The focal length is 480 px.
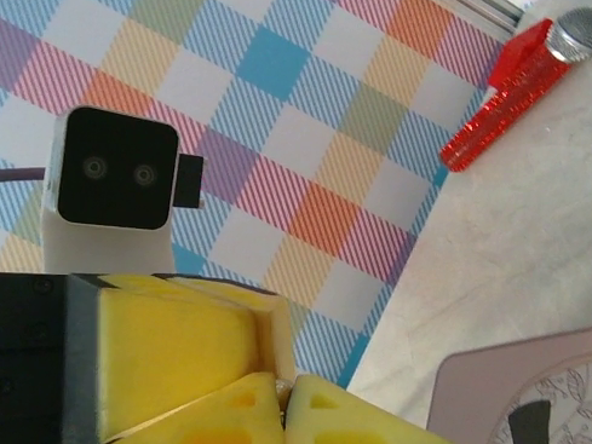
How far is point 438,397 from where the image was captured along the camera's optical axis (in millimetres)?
320

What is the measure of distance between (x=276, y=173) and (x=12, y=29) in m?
0.42

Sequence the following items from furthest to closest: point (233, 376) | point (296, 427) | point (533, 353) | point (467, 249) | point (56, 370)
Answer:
point (467, 249), point (533, 353), point (56, 370), point (233, 376), point (296, 427)

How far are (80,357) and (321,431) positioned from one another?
0.258 feet

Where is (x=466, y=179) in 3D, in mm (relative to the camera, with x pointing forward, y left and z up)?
(624, -221, 55)

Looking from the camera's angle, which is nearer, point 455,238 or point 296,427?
point 296,427

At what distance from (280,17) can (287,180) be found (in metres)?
0.25

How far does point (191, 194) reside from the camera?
192 mm

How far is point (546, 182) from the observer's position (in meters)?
0.47

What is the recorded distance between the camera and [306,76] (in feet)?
2.37

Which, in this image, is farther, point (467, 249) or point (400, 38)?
point (400, 38)

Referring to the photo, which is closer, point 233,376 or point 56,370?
point 233,376

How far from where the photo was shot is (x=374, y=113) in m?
0.74

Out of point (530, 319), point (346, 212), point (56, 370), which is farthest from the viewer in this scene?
point (346, 212)

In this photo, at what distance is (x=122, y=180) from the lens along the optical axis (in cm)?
17.1

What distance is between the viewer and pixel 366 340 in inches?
29.06

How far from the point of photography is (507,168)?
0.55m

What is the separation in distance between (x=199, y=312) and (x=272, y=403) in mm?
31

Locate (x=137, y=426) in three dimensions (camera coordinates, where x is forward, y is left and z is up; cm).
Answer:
(9.7, 3.3, -4.3)

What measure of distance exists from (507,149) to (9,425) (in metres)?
0.56

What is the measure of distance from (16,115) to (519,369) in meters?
0.68

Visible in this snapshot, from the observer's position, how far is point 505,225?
1.635 ft

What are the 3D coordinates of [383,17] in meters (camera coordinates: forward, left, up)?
(0.748, -0.136, 0.320)
